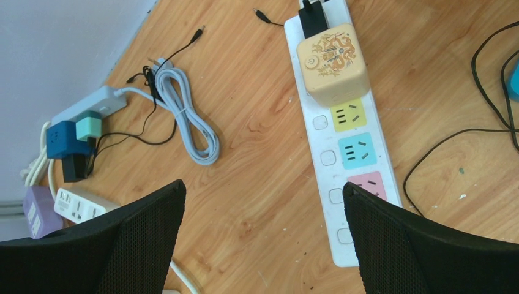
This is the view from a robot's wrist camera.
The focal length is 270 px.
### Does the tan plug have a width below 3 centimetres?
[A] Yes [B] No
[B] No

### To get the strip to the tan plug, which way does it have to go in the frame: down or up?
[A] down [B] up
[B] up

